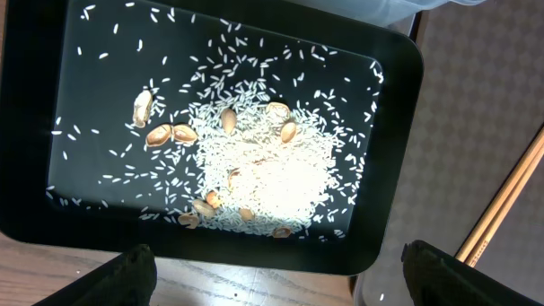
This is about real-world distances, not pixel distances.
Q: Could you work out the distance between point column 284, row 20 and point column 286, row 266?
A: 18.3cm
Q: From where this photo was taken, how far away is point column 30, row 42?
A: 18.7cm
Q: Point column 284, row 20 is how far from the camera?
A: 21.4cm
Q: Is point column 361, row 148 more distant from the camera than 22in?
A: No
